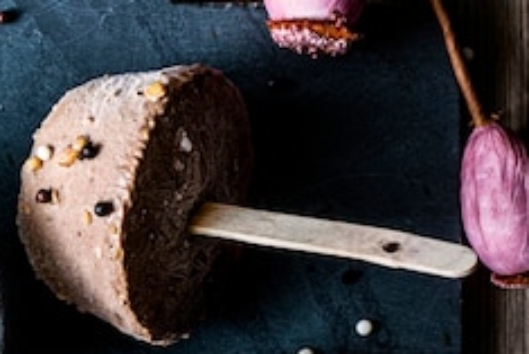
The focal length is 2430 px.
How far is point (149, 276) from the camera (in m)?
0.63
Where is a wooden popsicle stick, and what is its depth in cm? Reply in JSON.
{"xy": [334, 240], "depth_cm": 63.7}
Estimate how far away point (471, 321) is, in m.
0.68
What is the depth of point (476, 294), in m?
0.68
